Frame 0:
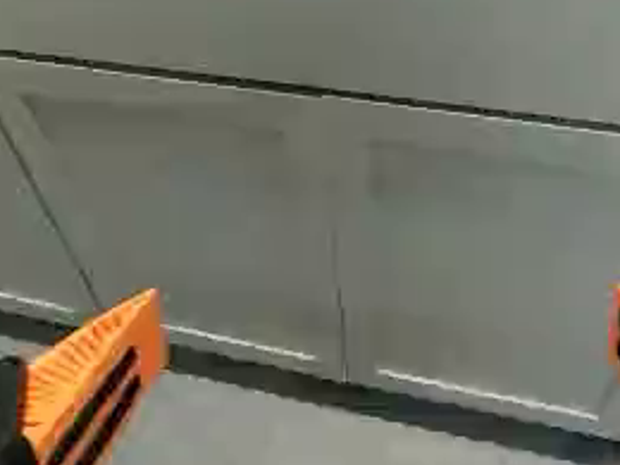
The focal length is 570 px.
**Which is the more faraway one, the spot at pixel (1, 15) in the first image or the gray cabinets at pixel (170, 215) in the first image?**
The gray cabinets at pixel (170, 215) in the first image

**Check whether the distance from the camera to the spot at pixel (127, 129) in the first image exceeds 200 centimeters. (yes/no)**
No

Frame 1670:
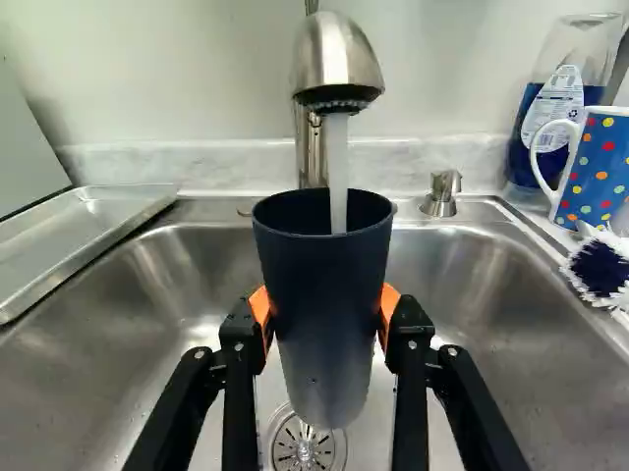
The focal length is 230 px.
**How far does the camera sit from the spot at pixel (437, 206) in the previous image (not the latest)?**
64.6 centimeters

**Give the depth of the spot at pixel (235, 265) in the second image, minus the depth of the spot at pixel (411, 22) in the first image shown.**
-10.4 centimeters

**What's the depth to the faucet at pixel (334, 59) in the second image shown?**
11.6 centimeters

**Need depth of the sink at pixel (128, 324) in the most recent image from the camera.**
32.4 centimeters

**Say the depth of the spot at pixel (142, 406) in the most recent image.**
32.5 centimeters

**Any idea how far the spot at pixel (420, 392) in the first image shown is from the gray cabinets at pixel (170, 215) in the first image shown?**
48.3 centimeters

